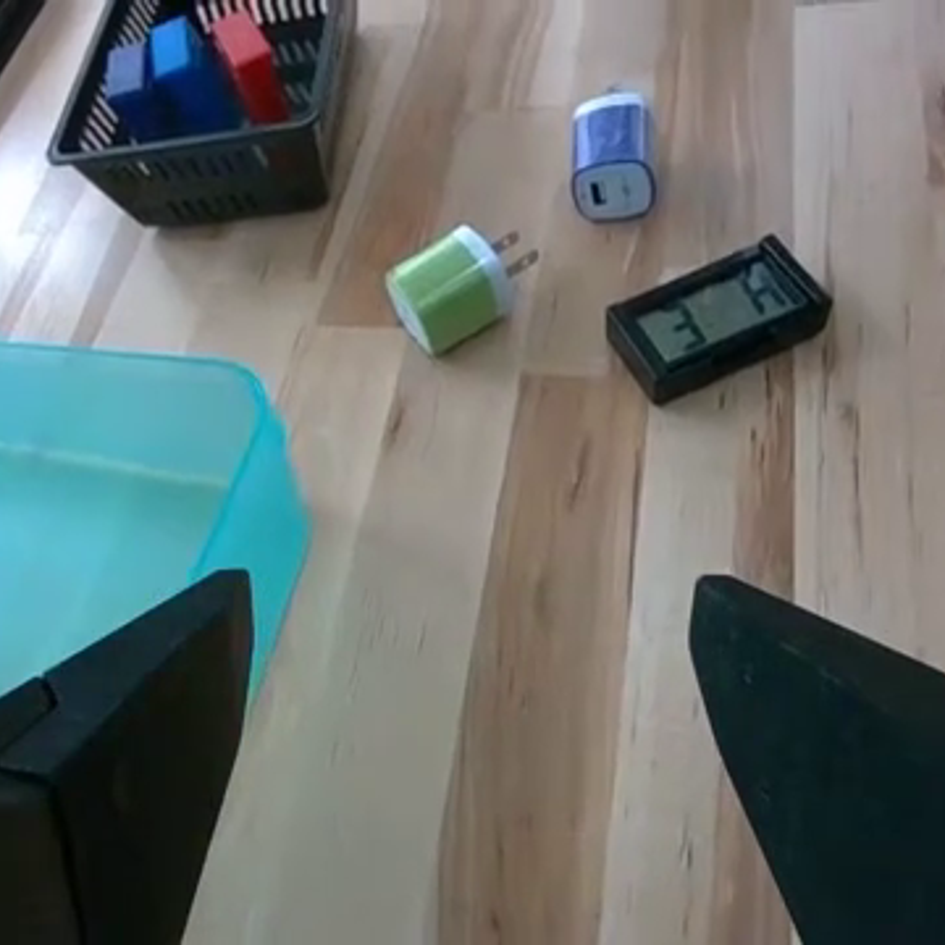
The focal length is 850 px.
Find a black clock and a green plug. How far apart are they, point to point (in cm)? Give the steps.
Black clock: pixel (717, 316), depth ≈ 27.6 cm
Green plug: pixel (450, 284), depth ≈ 28.8 cm
Offset in the image plane ≈ 8.7 cm
Depth offset = 28.8 - 27.6 = 1.2 cm
Distance = sqrt(offset in the image plane^2 + depth offset^2) = sqrt(8.7^2 + 1.2^2) = 8.8 cm
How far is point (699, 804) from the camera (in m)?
0.219
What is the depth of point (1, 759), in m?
0.062
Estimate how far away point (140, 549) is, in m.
0.299
